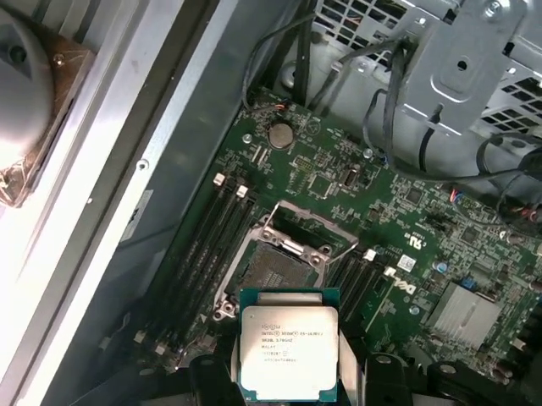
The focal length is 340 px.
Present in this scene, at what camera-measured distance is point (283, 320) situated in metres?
0.142

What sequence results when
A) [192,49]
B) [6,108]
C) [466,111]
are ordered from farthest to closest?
[6,108] → [466,111] → [192,49]

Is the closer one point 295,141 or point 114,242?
point 114,242

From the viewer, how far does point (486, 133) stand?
296 millimetres

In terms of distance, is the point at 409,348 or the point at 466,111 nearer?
the point at 466,111

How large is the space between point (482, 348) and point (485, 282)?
5.9 cm

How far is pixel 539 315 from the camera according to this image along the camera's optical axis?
290mm

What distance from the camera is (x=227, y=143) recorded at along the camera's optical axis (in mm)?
281

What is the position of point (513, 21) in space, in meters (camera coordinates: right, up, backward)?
(0.141, 0.108, -0.192)

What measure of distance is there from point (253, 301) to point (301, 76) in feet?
0.679

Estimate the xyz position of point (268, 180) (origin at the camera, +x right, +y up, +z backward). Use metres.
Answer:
(-0.002, 0.022, -0.283)

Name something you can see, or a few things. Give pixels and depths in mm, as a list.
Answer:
- socket (284,265): 284 mm
- cpu (288,350): 142 mm

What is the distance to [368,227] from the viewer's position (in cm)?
28.5

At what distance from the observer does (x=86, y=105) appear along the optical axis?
0.301 metres

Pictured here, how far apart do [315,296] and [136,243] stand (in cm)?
11.1

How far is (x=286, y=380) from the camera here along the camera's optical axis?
0.144 metres

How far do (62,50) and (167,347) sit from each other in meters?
0.272

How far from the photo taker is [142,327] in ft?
0.938
